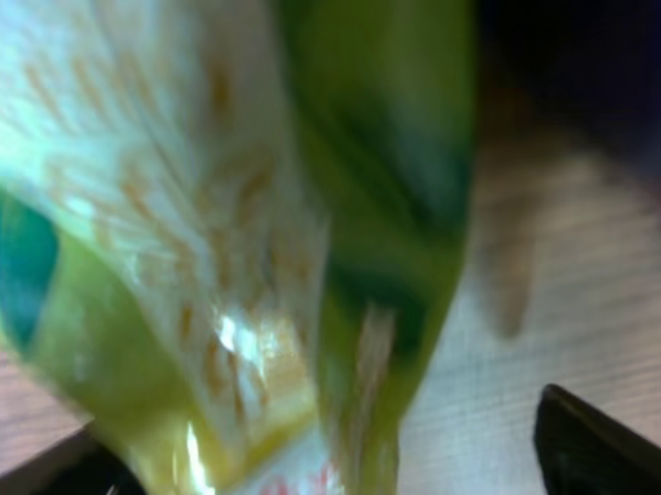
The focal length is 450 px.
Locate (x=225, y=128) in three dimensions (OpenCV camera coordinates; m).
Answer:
(-0.018, -0.020, 0.076)

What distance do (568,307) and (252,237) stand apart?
0.252 ft

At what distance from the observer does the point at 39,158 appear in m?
0.07

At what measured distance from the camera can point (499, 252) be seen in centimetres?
9.5

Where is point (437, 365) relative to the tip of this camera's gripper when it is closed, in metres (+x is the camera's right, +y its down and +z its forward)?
(0.022, -0.004, 0.018)

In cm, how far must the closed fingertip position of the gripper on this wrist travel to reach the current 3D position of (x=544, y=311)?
5.1

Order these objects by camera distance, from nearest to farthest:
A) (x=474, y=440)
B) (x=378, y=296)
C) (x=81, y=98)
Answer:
(x=81, y=98) → (x=378, y=296) → (x=474, y=440)

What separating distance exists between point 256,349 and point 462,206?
5.0 cm

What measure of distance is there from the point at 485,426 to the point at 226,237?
97mm

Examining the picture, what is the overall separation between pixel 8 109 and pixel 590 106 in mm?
97

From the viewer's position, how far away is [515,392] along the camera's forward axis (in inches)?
4.68

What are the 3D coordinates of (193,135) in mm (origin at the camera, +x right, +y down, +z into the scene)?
(-22, -18, 75)

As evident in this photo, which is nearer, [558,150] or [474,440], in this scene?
[558,150]

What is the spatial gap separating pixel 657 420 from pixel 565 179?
3.51 inches

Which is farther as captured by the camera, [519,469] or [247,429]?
[519,469]

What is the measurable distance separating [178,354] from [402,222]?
0.05m

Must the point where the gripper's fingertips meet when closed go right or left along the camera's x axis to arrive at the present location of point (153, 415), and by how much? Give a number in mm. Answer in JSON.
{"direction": "left", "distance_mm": 33}

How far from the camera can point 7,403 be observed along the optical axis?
123mm

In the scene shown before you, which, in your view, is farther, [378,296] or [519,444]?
[519,444]

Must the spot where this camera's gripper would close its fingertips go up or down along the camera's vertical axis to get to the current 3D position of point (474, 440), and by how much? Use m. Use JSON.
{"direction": "down", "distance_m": 0.023}

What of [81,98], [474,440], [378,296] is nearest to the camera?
[81,98]

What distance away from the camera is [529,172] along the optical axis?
8.6 cm

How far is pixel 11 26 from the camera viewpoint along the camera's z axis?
0.07 metres

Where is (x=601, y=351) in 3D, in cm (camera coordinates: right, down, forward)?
(7.0, 2.7, 11.1)

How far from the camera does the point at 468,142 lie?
8.5 cm

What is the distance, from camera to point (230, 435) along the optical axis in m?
0.07

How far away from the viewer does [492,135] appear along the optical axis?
82 mm
